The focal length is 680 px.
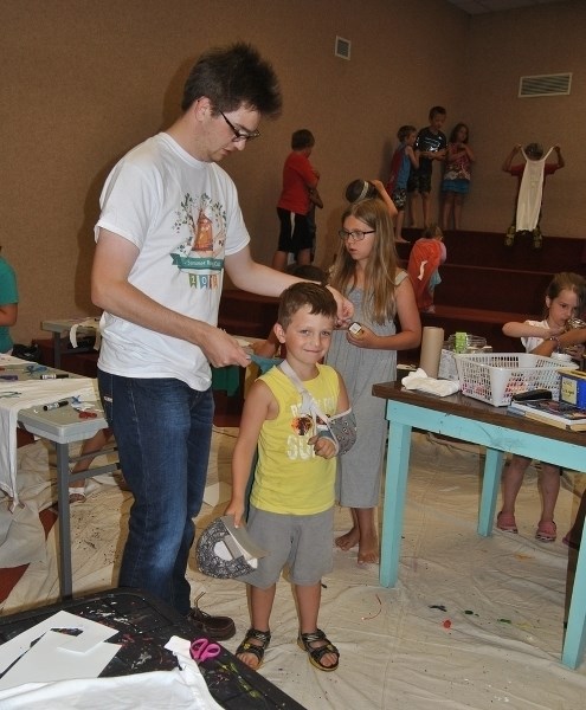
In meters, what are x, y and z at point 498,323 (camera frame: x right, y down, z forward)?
(1.77, -0.27, 5.88)

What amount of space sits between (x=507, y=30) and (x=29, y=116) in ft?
22.7

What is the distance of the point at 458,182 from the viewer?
964cm

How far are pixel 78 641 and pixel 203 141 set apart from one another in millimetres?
1155

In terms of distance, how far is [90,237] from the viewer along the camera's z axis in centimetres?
602

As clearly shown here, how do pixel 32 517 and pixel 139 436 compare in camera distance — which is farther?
pixel 32 517

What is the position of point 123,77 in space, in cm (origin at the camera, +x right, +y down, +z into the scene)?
(-149, -245, 603)

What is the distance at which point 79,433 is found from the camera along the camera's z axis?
2.30 meters

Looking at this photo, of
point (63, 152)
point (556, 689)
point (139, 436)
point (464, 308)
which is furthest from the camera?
point (464, 308)

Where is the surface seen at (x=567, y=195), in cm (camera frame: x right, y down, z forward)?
(369, -214, 920)

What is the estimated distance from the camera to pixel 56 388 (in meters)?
2.74

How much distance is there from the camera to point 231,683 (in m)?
1.06

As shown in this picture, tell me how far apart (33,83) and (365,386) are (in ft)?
13.9

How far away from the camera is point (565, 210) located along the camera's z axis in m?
9.26

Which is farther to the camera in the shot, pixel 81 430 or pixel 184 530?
pixel 81 430

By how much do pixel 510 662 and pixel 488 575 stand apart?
611 mm

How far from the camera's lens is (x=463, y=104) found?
32.7ft

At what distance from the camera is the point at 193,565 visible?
282cm

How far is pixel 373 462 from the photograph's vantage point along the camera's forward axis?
275 cm

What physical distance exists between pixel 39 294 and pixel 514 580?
4539mm

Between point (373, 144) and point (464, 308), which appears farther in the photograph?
point (373, 144)

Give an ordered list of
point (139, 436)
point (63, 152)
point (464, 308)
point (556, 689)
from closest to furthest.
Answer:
point (139, 436), point (556, 689), point (63, 152), point (464, 308)

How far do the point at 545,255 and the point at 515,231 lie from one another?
1.68ft
